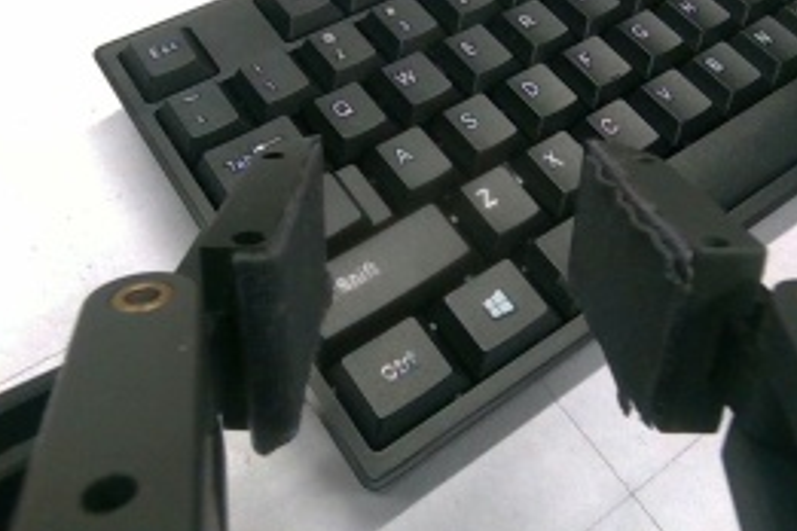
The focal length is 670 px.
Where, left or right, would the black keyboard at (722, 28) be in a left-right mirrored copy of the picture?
Left
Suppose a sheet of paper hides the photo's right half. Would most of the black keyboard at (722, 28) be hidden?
Yes
